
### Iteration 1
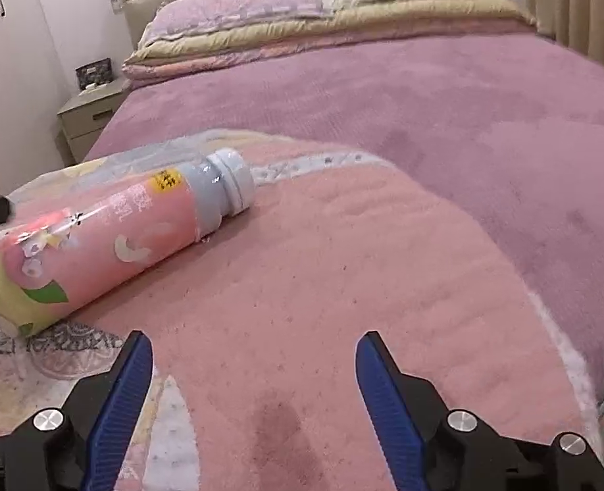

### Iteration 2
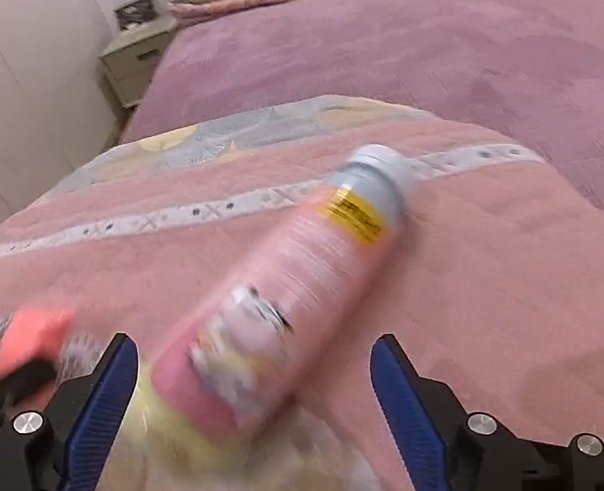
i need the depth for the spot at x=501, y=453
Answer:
The spot at x=501, y=453 sits 2.6 in from the camera.
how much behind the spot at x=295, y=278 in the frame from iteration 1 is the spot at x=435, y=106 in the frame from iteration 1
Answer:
The depth gap between the spot at x=295, y=278 in the frame from iteration 1 and the farther spot at x=435, y=106 in the frame from iteration 1 is 24.5 in.
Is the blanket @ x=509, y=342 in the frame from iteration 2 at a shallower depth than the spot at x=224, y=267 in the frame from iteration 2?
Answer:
yes
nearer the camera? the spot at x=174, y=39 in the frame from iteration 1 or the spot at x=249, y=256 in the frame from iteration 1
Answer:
When the spot at x=174, y=39 in the frame from iteration 1 and the spot at x=249, y=256 in the frame from iteration 1 are compared by distance to the camera, the closer is the spot at x=249, y=256 in the frame from iteration 1.
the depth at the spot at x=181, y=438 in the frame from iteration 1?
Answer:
The estimated depth of the spot at x=181, y=438 in the frame from iteration 1 from the camera is 5.9 in.
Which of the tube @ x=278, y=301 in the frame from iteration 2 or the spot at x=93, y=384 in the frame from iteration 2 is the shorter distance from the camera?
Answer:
The nearer to the camera, of the tube @ x=278, y=301 in the frame from iteration 2 and the spot at x=93, y=384 in the frame from iteration 2, is the spot at x=93, y=384 in the frame from iteration 2.
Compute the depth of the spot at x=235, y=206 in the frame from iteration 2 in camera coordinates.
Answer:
The spot at x=235, y=206 in the frame from iteration 2 lies at roughly 9.8 in from the camera.
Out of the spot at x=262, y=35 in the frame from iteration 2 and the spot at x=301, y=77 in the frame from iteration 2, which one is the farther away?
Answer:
Measured from the camera, the farther of the spot at x=262, y=35 in the frame from iteration 2 and the spot at x=301, y=77 in the frame from iteration 2 is the spot at x=262, y=35 in the frame from iteration 2.
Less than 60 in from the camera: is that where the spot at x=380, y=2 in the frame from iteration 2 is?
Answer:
yes
